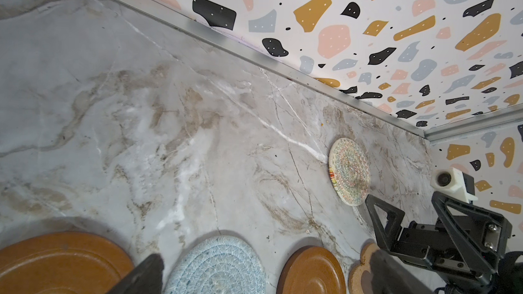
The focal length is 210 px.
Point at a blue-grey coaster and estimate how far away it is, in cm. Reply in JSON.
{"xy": [215, 284], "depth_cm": 20.4}
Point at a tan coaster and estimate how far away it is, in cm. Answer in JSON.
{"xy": [359, 281], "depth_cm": 31.0}
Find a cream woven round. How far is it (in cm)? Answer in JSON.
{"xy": [349, 168], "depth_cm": 36.4}
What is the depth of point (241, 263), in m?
0.222
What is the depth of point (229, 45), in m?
0.301
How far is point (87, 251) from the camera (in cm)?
15.7
